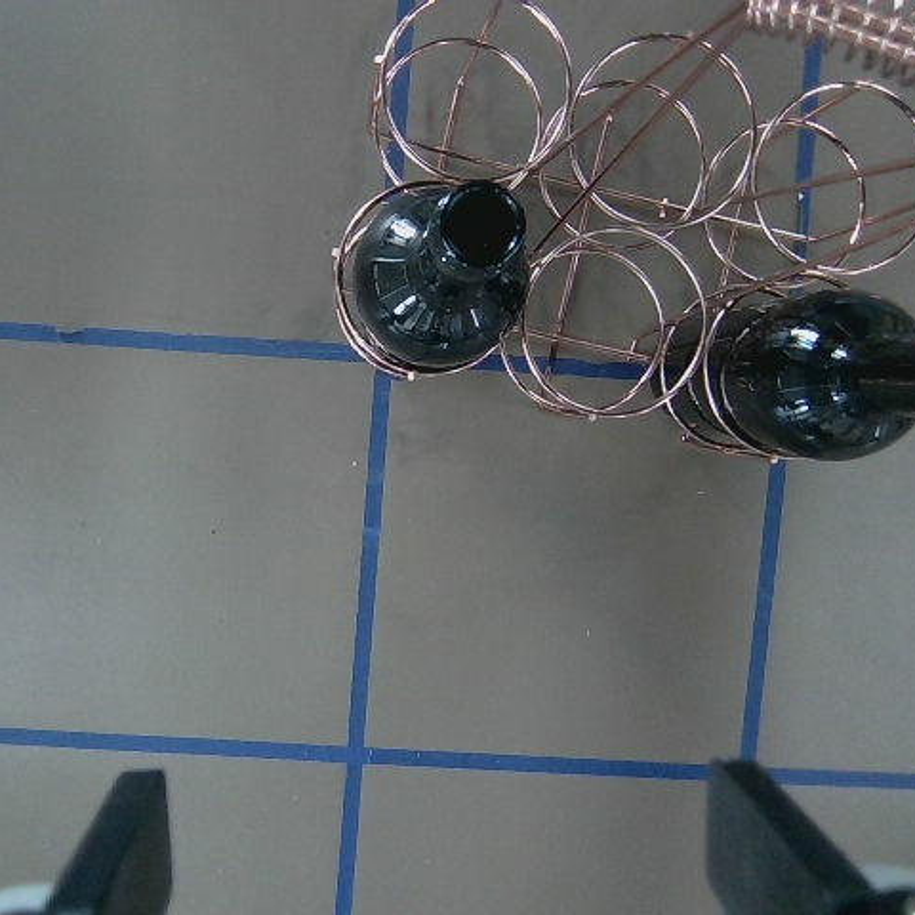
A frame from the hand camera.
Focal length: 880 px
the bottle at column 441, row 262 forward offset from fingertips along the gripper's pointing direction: 114 millimetres
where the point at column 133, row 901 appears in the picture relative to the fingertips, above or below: Below
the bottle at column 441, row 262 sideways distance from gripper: Right: 10 millimetres
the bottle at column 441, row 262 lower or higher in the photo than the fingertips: Higher
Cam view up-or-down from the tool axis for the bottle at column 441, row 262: Up
